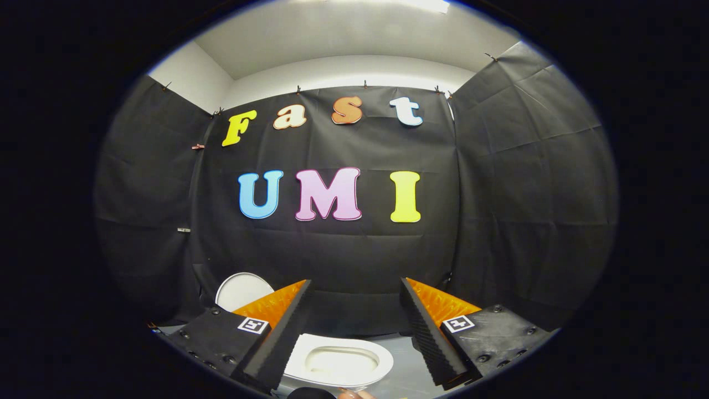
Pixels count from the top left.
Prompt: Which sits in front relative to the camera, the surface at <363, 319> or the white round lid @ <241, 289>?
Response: The white round lid @ <241, 289>.

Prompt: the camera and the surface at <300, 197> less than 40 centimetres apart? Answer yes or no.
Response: No.

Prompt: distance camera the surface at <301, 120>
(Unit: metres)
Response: Approximately 1.071 metres.

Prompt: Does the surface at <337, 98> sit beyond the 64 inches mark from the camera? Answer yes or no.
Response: No.

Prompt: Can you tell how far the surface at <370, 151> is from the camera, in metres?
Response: Approximately 0.997 metres.

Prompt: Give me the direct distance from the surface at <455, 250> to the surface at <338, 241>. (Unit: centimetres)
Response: Approximately 68.2 centimetres.

